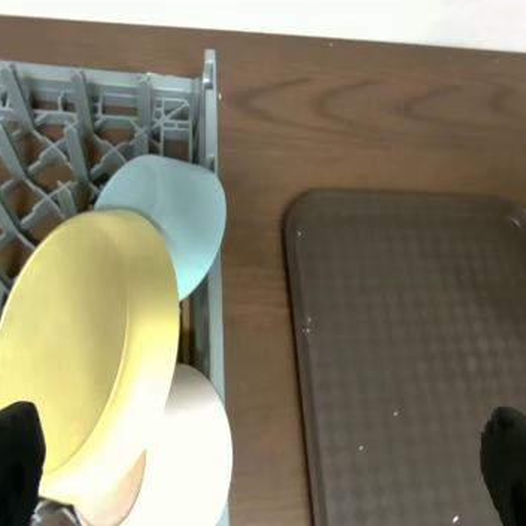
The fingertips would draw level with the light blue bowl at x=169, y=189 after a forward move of 24.9 cm.
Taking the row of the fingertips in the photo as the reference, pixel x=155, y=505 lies below it.
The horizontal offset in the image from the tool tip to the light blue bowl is 6.5 cm left.
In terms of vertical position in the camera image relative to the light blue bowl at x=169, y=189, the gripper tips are further down.
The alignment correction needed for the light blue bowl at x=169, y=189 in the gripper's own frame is 6.5 cm left and 3.2 cm down.
